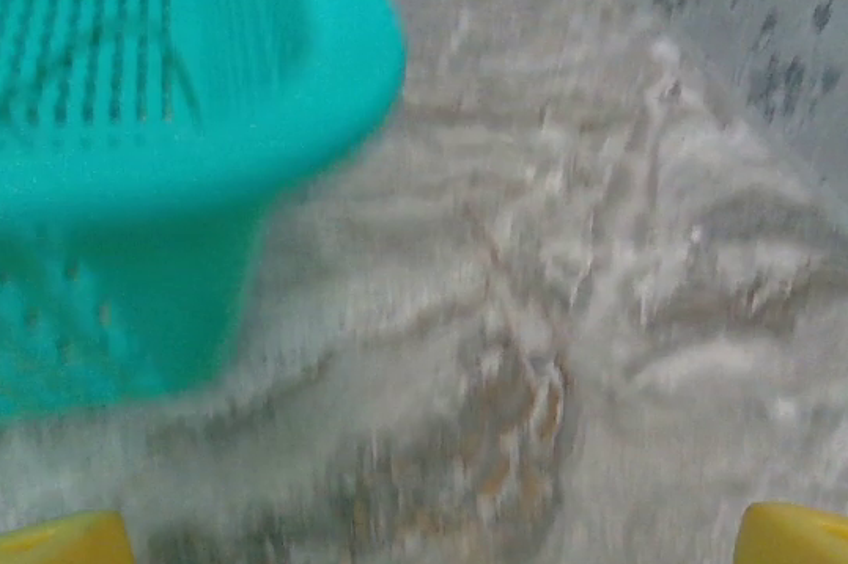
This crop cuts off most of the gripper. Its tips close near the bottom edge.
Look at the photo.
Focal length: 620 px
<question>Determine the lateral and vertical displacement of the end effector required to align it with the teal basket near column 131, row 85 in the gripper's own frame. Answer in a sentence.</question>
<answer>Relative to where the gripper currently aims, the teal basket lies 11.3 centimetres left and 4.9 centimetres up.</answer>
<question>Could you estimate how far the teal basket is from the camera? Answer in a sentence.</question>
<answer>The distance between the lens and the teal basket is 23.2 centimetres.</answer>
